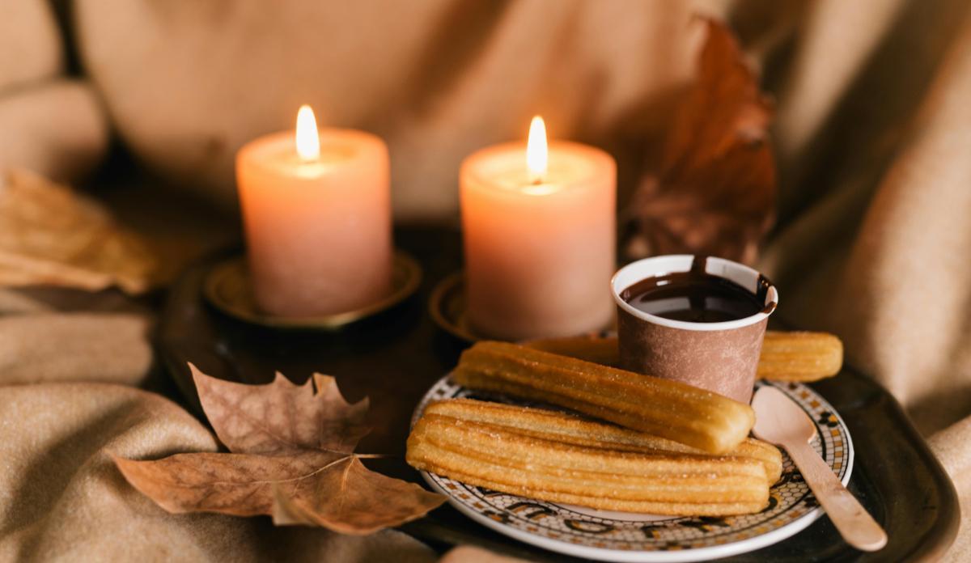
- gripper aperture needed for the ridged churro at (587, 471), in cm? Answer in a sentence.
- A gripper closing on the ridged churro at (587, 471) needs an opening of about 1.9 centimeters.
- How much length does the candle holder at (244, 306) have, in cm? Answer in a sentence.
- From one end to the other, the candle holder at (244, 306) is roughly 10.2 centimeters.
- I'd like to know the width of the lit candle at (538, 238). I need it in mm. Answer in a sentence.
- Side to side, the width of the lit candle at (538, 238) is about 65 millimeters.
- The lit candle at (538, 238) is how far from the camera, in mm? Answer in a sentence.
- The lit candle at (538, 238) has a depth from the camera of 582 millimeters.
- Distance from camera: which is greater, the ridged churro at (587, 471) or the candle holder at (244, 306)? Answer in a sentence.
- As for the ridged churro at (587, 471) and the candle holder at (244, 306), the farther away is the candle holder.
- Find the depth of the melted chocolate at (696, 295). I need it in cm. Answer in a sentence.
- The melted chocolate at (696, 295) sits 51.1 centimeters from the camera.
